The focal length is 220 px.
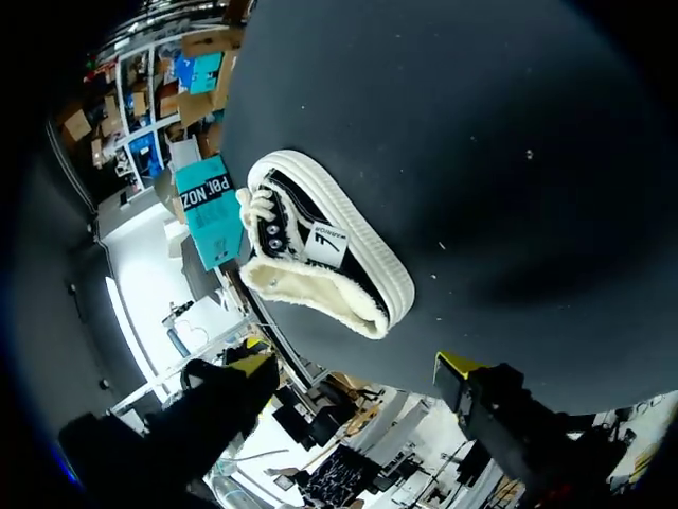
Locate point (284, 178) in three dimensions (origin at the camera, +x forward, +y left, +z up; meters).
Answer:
(0.213, 0.073, 0.098)

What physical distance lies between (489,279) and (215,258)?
73.9cm

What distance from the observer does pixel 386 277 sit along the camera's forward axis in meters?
0.201

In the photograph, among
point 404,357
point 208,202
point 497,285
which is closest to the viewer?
point 497,285

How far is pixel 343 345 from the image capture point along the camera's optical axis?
0.406 m

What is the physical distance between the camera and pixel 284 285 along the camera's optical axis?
0.241 metres

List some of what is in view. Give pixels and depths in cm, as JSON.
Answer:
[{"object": "shoe", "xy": [328, 248], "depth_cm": 19.4}]

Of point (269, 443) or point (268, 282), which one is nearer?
point (268, 282)

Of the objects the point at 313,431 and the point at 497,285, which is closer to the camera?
the point at 497,285

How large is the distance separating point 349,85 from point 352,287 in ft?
0.598

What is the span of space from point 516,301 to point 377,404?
9.501 feet

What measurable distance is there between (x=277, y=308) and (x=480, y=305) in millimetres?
624

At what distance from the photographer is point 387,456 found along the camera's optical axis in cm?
124.2

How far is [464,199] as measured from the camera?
0.134 meters

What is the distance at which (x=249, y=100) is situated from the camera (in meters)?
0.263

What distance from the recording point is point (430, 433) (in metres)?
1.984

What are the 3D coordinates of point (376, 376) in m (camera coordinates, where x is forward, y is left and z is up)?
(0.370, -0.042, -0.191)

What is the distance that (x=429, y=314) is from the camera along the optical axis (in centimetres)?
20.9
